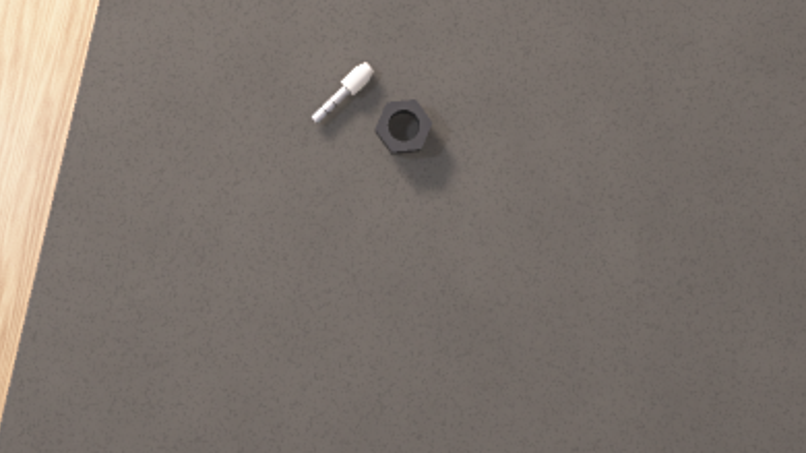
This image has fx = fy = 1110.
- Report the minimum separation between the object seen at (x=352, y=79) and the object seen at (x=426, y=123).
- 19 mm.
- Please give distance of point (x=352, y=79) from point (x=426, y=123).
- 56 mm.
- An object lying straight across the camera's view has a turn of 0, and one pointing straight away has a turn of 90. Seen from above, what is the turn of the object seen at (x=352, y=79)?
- 45 deg.
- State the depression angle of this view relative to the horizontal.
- 87 deg.
